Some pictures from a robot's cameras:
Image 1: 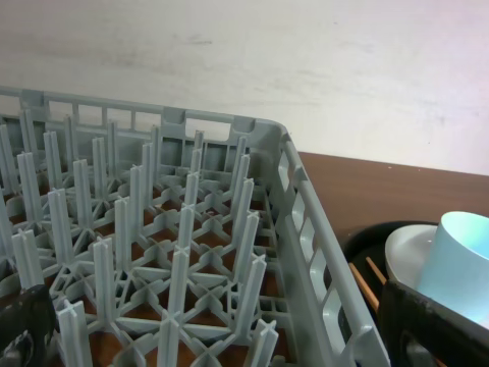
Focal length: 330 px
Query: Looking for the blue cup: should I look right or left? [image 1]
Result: right
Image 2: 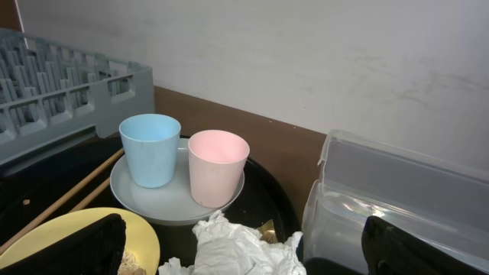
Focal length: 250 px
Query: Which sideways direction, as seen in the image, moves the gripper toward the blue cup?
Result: left
